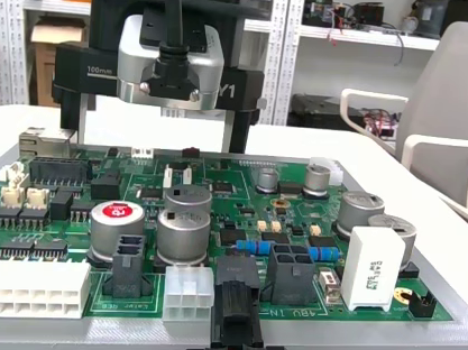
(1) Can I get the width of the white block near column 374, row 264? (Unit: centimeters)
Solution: Approx. 1.8 cm.
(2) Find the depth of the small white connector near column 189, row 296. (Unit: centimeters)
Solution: Approx. 13.5 cm.
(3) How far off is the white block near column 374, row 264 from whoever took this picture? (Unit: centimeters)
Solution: Approx. 14.8 cm.
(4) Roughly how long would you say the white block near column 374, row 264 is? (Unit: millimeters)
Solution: Approx. 30 mm.
